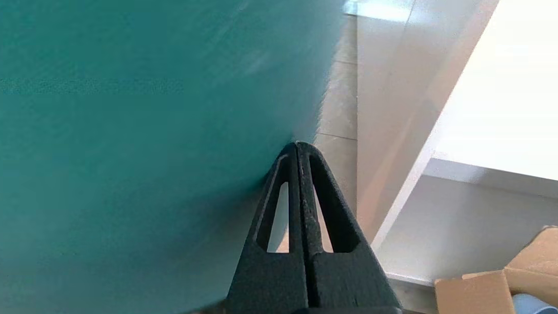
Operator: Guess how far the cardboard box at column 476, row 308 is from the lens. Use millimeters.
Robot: 600
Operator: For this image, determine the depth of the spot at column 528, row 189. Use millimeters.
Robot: 844
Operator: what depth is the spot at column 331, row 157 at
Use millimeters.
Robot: 1113
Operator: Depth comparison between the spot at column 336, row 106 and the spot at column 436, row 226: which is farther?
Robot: spot at column 336, row 106
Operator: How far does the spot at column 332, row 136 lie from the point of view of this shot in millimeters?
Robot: 1198
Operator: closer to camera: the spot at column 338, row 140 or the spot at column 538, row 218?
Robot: spot at column 538, row 218
